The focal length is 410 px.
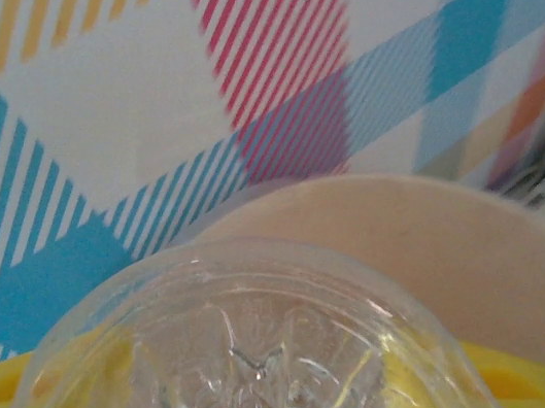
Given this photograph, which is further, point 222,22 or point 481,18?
point 481,18

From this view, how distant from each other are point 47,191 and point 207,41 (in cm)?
10.3

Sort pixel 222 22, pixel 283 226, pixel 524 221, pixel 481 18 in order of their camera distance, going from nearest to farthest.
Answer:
pixel 222 22
pixel 524 221
pixel 283 226
pixel 481 18

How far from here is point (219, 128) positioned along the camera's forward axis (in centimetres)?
22.4

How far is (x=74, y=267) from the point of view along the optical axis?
0.726 feet

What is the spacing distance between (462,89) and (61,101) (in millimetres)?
337

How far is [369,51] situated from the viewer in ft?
0.85

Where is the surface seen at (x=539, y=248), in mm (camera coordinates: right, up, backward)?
(140, -23, -218)

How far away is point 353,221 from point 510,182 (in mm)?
470

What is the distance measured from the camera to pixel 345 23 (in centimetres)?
23.3

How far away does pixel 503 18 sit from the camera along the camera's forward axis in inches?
13.22

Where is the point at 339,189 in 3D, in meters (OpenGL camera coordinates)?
(0.041, 0.009, -0.251)

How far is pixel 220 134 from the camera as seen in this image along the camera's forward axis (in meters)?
0.23

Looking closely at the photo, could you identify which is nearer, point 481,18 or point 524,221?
point 524,221

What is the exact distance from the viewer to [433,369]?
71 mm

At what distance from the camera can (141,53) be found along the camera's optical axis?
171 millimetres

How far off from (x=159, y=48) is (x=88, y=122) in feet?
0.15
